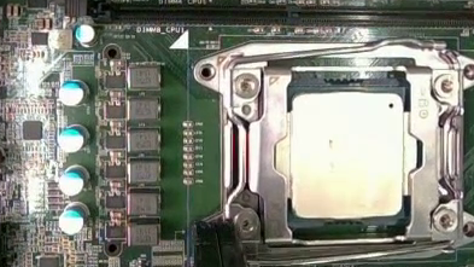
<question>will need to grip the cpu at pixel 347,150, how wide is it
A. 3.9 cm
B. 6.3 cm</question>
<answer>A</answer>
